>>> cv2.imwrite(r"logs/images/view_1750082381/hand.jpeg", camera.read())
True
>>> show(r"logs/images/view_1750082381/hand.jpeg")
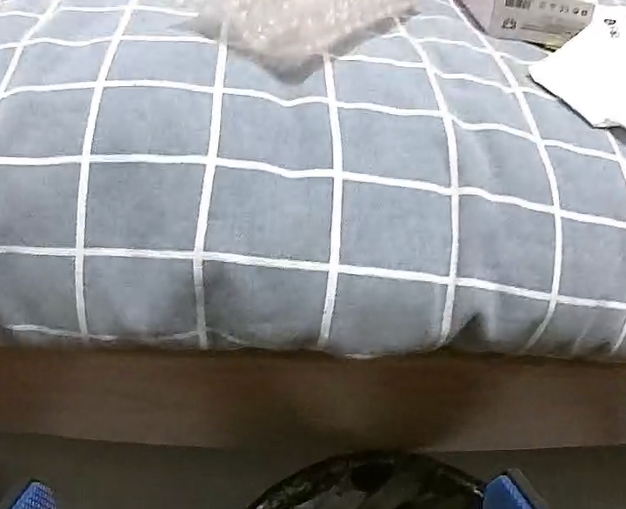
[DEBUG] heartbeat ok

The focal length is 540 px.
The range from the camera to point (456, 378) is 29.0 centimeters.
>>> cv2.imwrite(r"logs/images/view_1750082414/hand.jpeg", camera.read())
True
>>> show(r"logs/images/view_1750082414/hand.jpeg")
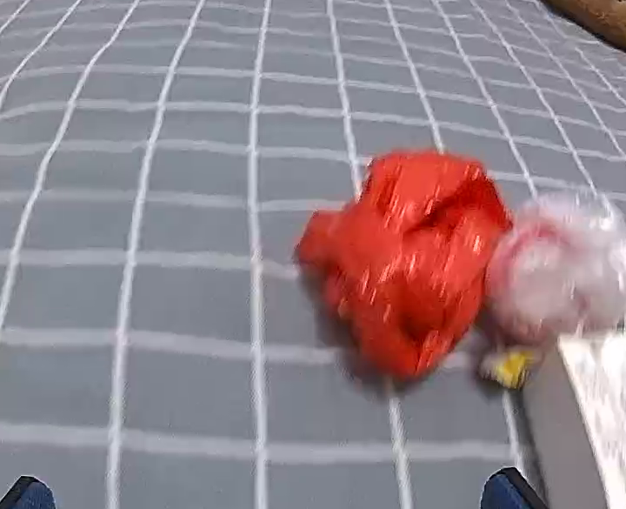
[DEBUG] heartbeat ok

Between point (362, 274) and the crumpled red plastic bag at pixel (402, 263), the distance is 1.3 centimeters.
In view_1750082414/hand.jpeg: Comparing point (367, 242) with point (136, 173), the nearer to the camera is point (367, 242).
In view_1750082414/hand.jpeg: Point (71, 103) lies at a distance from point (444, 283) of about 22.1 centimeters.
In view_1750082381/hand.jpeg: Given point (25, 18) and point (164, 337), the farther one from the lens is point (25, 18).
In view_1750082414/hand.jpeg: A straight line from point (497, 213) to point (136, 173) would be 15.7 centimeters long.
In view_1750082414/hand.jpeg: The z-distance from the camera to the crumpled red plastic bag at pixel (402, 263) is 16.9 centimeters.
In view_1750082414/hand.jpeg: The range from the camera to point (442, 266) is 17.0 centimeters.
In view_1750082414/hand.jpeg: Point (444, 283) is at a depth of 16.8 centimeters.
